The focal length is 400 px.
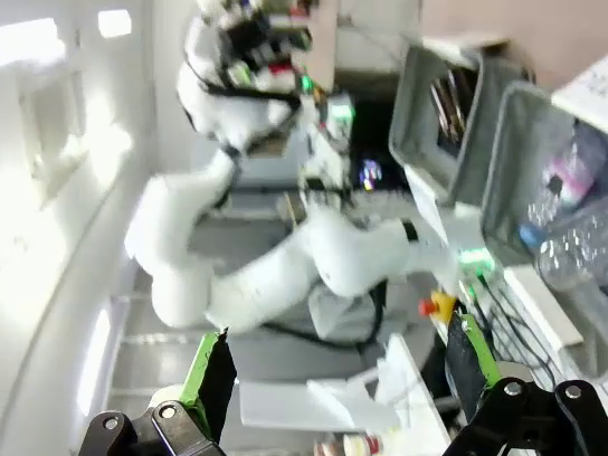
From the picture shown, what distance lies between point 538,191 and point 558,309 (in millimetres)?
150

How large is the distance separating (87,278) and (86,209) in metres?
0.572

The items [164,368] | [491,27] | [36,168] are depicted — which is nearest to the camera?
[491,27]

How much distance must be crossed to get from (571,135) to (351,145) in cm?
143.4

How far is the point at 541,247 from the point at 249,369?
3118 millimetres

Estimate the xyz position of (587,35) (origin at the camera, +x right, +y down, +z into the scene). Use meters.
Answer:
(0.337, -0.237, 0.368)

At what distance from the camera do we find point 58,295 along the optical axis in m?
2.455

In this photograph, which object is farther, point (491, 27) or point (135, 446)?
point (491, 27)

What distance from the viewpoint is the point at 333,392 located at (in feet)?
3.465

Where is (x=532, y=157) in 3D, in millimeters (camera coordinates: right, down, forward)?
(292, -93, 463)

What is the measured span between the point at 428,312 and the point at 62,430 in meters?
2.451

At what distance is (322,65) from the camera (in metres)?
1.826

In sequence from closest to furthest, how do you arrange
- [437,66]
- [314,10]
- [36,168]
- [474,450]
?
[474,450] → [437,66] → [314,10] → [36,168]

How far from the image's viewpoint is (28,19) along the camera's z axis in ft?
6.542

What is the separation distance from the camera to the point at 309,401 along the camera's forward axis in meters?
1.002

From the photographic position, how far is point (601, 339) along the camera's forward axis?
360mm

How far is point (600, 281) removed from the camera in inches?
15.08

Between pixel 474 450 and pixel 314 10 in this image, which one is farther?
pixel 314 10

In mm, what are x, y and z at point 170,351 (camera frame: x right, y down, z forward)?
(-1164, 1060, 3306)

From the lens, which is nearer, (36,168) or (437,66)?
(437,66)

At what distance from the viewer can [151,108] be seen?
5.357 m

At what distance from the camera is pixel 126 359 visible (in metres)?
3.173

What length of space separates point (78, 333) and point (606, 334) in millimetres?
3187
